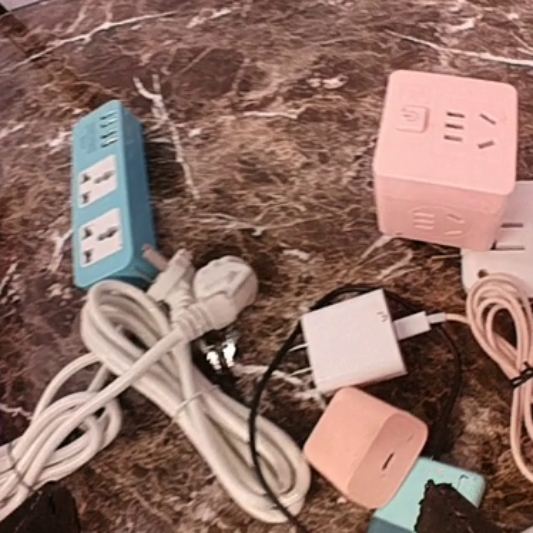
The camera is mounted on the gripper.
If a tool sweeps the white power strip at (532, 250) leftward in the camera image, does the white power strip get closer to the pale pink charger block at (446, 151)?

yes

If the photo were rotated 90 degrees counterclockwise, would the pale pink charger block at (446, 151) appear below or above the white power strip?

below

